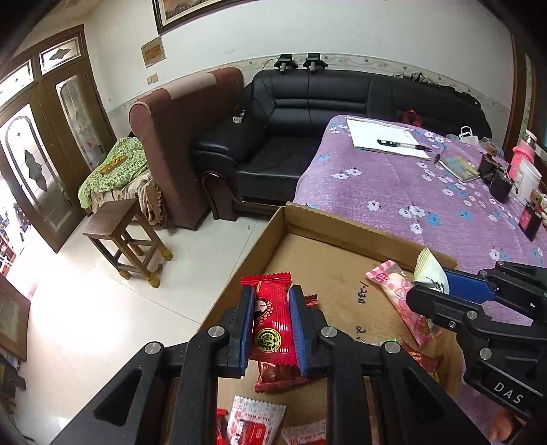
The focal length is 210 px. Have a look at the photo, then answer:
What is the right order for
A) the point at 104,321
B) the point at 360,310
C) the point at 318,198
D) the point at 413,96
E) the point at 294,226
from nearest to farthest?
the point at 360,310 → the point at 294,226 → the point at 318,198 → the point at 413,96 → the point at 104,321

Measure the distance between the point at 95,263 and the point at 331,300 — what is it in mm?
1928

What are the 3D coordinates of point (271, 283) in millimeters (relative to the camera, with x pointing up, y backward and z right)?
(-30, -128, 1)

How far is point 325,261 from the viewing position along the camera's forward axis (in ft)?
0.678

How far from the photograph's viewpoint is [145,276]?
104.4cm

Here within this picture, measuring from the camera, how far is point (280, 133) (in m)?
1.300

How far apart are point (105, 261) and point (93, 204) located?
2.135 feet

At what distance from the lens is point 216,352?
0.071 m

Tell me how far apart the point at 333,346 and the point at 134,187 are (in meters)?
1.513

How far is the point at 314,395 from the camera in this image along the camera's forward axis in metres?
0.124

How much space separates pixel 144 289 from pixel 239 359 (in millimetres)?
1334

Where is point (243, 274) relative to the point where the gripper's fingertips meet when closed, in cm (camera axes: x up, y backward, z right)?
(0.3, -4.4, -2.2)

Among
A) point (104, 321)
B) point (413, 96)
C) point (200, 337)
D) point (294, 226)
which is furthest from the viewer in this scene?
point (104, 321)

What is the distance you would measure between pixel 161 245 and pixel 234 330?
1270mm

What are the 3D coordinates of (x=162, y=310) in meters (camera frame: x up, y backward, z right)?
(-0.420, -1.016, -0.605)

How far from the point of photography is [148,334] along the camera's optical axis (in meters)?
0.922

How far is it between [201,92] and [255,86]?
40.7cm

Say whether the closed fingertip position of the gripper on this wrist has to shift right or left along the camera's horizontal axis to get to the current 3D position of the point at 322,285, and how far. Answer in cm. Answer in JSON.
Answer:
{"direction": "right", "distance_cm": 4.9}

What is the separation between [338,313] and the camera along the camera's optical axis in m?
0.169

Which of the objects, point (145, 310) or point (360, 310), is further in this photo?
point (145, 310)

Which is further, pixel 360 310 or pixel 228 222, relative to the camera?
pixel 228 222

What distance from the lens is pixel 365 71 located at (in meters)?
1.040

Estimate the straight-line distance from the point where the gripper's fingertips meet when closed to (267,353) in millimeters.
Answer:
44

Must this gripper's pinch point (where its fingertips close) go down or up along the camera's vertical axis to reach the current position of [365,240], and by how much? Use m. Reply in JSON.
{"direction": "up", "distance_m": 0.030}

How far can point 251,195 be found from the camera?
1167mm

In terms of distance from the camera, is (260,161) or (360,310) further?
(260,161)

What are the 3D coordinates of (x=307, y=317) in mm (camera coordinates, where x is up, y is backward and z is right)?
(-37, -90, 17)
